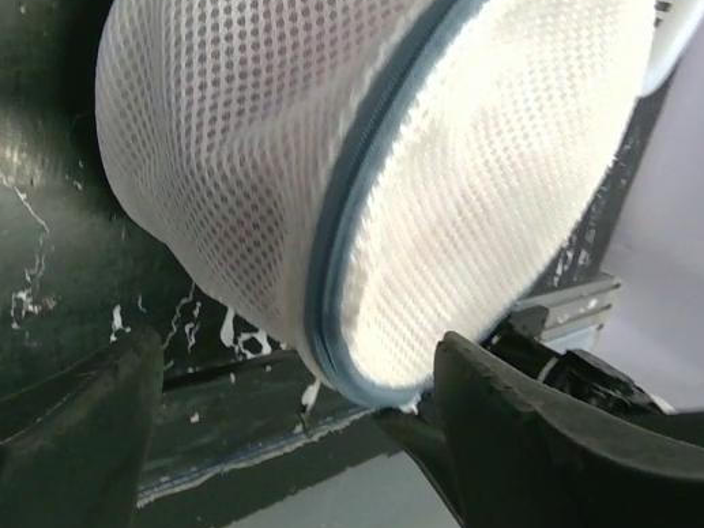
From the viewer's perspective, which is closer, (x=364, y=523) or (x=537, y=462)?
(x=537, y=462)

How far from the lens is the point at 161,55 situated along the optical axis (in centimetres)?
15.6

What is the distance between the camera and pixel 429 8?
13.3 centimetres

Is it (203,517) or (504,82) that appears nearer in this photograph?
(504,82)

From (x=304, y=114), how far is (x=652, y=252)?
684 mm

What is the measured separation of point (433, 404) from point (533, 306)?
39.9 centimetres

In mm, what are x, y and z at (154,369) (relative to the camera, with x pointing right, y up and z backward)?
(-48, -26, -140)

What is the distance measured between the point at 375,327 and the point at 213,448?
0.666 feet

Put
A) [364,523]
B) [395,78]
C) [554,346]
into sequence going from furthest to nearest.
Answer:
1. [554,346]
2. [364,523]
3. [395,78]

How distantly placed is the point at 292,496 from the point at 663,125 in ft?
1.908

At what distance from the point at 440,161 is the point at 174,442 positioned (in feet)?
0.761

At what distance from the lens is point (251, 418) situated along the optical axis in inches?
14.12

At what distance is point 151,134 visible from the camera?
0.559ft

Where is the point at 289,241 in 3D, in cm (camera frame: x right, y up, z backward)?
(-1.7, 0.6, -15.3)

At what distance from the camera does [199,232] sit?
0.171 meters

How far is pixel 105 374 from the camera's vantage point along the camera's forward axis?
0.105 m

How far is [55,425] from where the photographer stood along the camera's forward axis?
0.083 meters

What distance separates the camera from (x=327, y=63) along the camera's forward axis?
0.141 meters

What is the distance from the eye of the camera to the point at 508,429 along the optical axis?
9.9cm

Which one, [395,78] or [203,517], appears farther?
[203,517]

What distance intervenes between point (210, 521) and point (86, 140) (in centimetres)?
25.8

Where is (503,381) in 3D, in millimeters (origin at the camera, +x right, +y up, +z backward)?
(26, -21, -106)

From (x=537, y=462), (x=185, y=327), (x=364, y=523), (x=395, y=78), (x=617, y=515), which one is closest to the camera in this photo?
(x=617, y=515)
